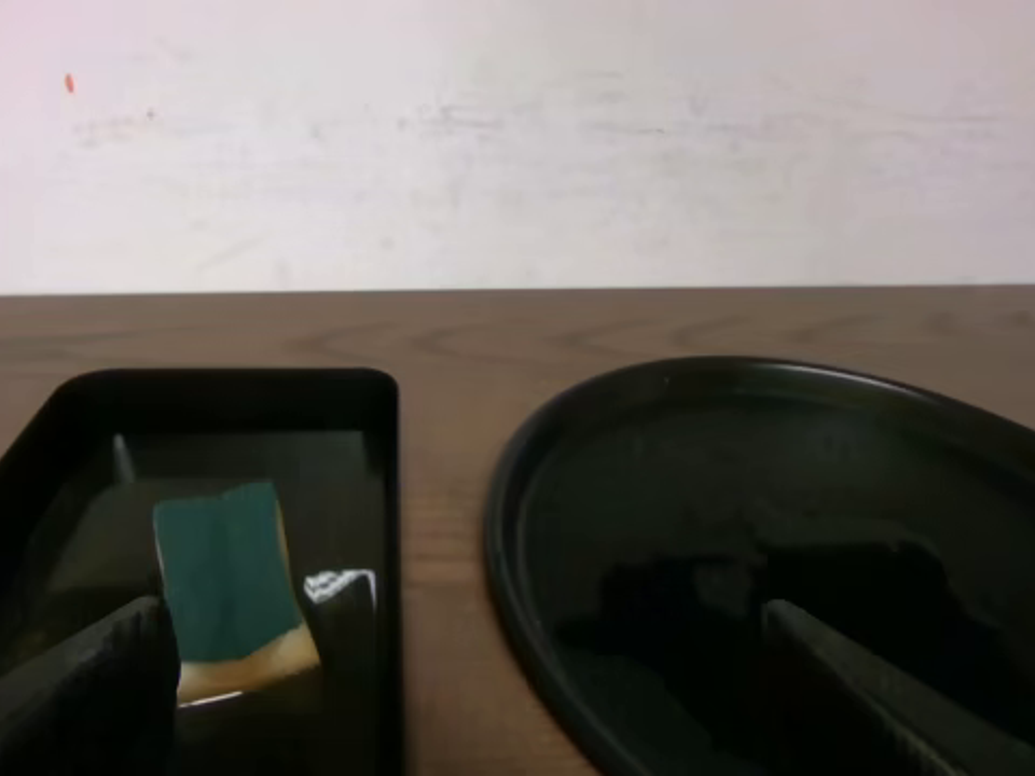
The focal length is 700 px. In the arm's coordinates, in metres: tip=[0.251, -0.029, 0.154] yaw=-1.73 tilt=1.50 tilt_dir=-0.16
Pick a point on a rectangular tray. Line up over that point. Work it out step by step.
Rectangular tray: pixel (143, 438)
Where the gripper would land: below the image
Gap right in the image ≈ -0.180 m
Gap up in the image ≈ 0.274 m
Image right, in the arm's axes = (cos(yaw), sin(yaw)) = (cos(-1.73), sin(-1.73)) = (-0.159, -0.987)
Image up, in the arm's axes = (-sin(yaw), cos(yaw)) = (0.987, -0.159)
Move = gap right · image right + gap up · image up = -0.180 · (-0.159, -0.987) + 0.274 · (0.987, -0.159) = (0.299, 0.134) m
New position = tip + move = (0.251, -0.029) + (0.299, 0.134) = (0.550, 0.105) m
Length of the move = √(0.299² + 0.134²) = 0.328 m
Lined up before moving (within 0.02 m)? 0.328 ≥ 0.02, so no
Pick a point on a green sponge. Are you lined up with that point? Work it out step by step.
Green sponge: pixel (229, 596)
Where the gripper would land: below the image
Gap right in the image ≈ -0.088 m
Gap up in the image ≈ 0.140 m
Image right, in the arm's axes = (cos(yaw), sin(yaw)) = (cos(-1.73), sin(-1.73)) = (-0.159, -0.987)
Image up, in the arm's axes = (-sin(yaw), cos(yaw)) = (0.987, -0.159)
Move = gap right · image right + gap up · image up = -0.088 · (-0.159, -0.987) + 0.140 · (0.987, -0.159) = (0.152, 0.065) m
New position = tip + move = (0.251, -0.029) + (0.152, 0.065) = (0.403, 0.036) m
Length of the move = √(0.152² + 0.065²) = 0.165 m
Lined up (within 0.02 m)? 0.165 ≥ 0.02, so no
